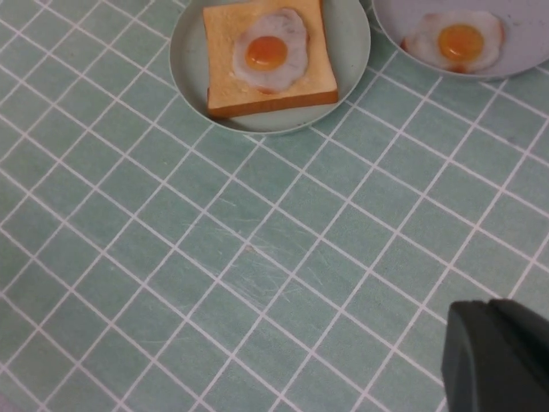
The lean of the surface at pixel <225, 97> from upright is 88°.
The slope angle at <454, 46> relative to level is 5°.
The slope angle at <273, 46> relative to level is 7°.
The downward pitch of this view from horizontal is 67°.
